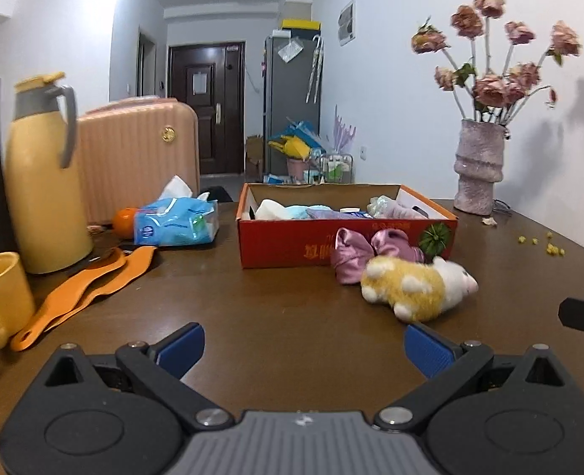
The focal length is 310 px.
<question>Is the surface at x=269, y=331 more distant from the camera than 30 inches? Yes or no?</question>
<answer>No.</answer>
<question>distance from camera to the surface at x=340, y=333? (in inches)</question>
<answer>12.0 inches.</answer>
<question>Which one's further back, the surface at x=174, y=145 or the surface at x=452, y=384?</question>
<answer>The surface at x=174, y=145.</answer>
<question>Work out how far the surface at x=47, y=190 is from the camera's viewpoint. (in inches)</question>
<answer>14.4 inches.</answer>
